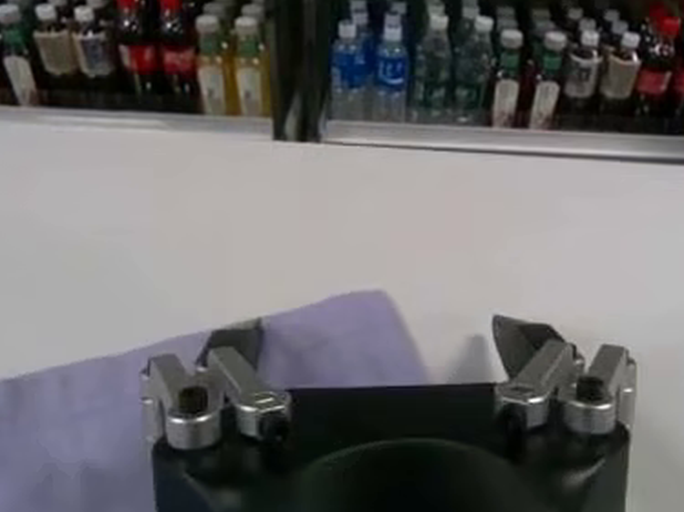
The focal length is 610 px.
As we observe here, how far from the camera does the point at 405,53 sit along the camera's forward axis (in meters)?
1.104

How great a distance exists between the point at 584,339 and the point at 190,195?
7.71 inches

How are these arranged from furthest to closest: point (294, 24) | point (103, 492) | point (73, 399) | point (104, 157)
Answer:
point (294, 24) > point (104, 157) > point (73, 399) > point (103, 492)

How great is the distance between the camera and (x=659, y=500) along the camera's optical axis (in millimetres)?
184

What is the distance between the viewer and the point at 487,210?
29.7 cm

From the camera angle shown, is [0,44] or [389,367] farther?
[0,44]

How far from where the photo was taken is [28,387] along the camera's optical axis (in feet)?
0.720

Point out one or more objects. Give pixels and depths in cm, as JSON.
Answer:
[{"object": "T-shirt", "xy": [79, 449], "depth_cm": 20.0}]

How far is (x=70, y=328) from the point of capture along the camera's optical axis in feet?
0.788

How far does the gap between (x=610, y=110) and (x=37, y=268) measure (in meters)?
1.126

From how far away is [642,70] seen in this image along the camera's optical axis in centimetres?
107.9

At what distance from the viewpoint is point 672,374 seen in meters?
0.221

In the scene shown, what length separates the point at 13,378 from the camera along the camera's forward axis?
22.3cm

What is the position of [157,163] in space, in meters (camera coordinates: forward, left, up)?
(0.329, 0.097, 0.050)

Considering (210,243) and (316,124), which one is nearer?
(210,243)

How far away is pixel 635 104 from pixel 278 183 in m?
1.053

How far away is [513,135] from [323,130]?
374 mm

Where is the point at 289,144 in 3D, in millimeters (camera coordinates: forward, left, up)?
(340, 29, 62)
